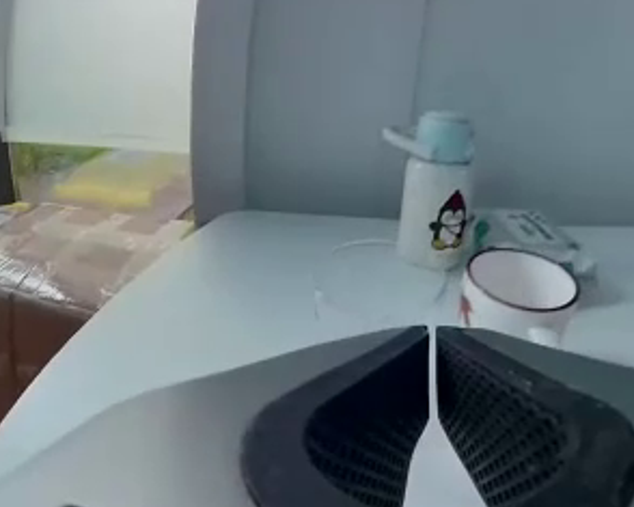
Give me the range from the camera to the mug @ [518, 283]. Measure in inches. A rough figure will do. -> approx. 8 inches
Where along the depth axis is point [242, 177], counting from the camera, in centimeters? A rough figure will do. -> approx. 57 centimeters
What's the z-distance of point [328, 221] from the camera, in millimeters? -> approx. 523 millimeters
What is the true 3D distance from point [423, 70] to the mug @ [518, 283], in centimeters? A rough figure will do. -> approx. 42 centimeters
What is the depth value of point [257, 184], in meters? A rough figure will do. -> approx. 0.59 meters
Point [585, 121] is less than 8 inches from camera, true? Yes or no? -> no
